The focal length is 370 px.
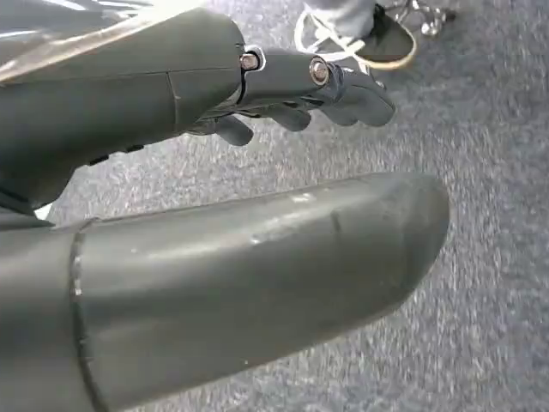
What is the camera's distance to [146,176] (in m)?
1.297

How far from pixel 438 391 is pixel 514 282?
0.209 meters

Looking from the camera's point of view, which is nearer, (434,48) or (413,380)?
(413,380)

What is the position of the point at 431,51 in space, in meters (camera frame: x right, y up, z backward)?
(0.367, 0.363, -0.845)

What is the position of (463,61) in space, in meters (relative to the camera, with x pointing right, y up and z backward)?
(0.417, 0.319, -0.790)

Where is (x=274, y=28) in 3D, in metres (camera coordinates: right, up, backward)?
(-0.001, 0.565, -1.172)

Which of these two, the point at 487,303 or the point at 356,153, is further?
the point at 356,153

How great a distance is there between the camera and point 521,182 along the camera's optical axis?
24.46 inches

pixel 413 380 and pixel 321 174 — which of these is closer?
pixel 413 380

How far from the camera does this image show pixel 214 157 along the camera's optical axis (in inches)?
44.48

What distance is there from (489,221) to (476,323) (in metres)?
0.178

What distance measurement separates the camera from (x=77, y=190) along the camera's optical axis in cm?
150.7

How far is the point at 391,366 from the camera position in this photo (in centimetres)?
60.9

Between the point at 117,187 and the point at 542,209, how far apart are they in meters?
1.287

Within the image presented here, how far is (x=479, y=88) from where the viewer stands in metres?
0.742

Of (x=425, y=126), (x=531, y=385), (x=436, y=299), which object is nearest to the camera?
(x=531, y=385)

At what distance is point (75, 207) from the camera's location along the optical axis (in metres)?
1.445

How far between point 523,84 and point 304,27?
2.034 ft

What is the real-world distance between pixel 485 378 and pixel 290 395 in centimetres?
33.7

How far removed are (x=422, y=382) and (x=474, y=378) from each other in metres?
0.078

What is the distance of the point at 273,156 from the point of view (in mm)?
981

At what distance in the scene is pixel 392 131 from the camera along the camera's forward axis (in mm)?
810

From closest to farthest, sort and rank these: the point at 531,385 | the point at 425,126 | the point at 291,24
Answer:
the point at 531,385
the point at 425,126
the point at 291,24
